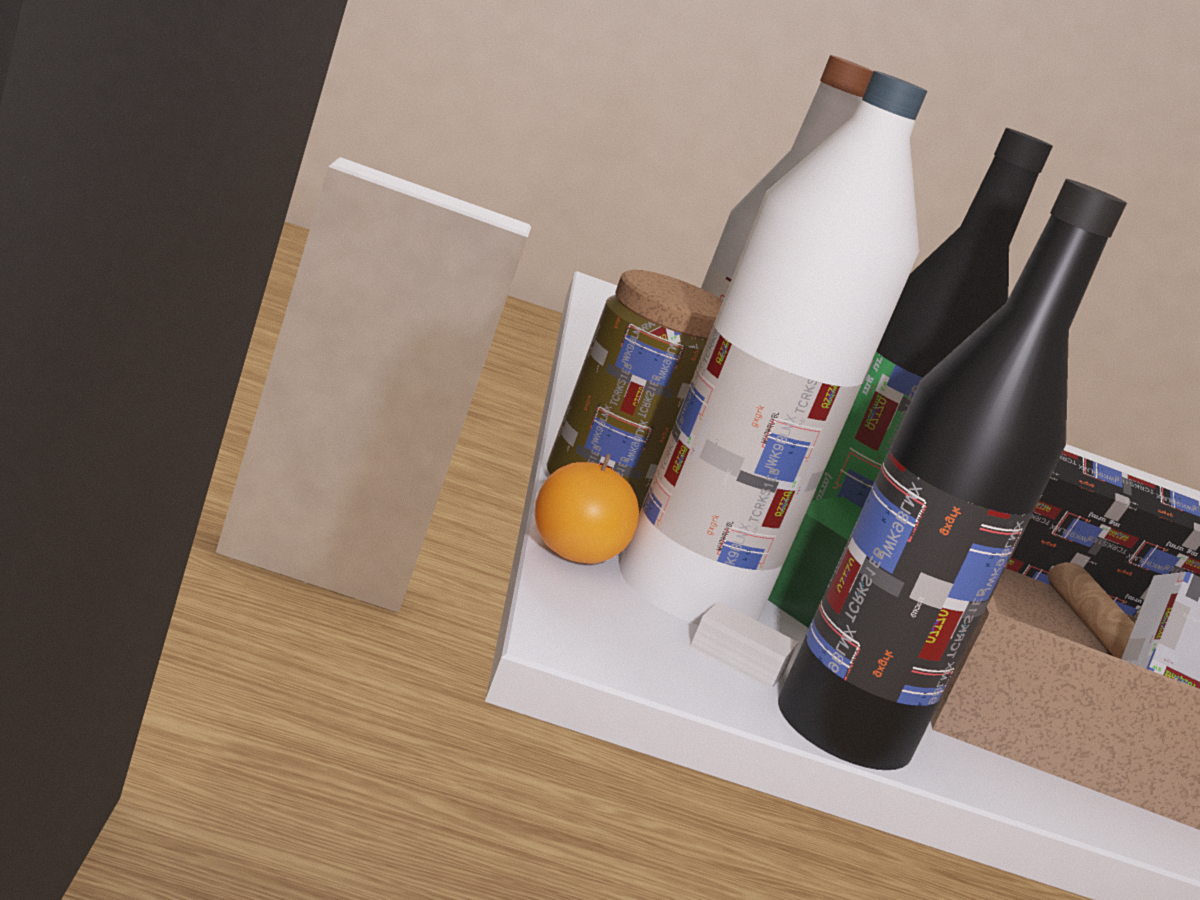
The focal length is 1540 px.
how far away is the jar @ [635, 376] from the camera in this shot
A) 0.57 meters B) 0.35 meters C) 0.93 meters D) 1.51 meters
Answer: C
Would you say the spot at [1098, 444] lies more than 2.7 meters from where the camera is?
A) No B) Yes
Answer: B
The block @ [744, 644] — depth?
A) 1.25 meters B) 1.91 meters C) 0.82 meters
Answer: C
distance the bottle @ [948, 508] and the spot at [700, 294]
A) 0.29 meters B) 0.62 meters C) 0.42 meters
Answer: A
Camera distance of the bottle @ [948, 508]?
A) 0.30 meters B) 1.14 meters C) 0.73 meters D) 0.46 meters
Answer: C
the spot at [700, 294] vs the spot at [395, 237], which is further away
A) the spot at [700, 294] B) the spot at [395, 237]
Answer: B
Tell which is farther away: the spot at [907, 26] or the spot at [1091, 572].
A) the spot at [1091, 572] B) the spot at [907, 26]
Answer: B
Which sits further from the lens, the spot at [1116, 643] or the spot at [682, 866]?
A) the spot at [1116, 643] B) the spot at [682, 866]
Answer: B
